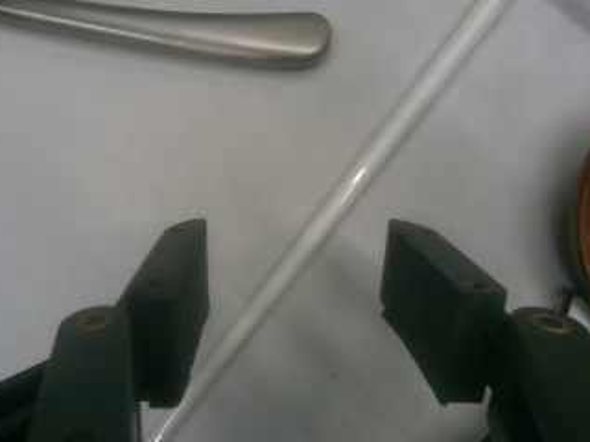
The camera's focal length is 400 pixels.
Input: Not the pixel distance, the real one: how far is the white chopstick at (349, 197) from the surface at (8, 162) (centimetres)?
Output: About 11.0 cm
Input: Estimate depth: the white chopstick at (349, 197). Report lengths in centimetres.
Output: About 12.9 cm
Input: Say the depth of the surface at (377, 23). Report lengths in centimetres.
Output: About 13.6 cm
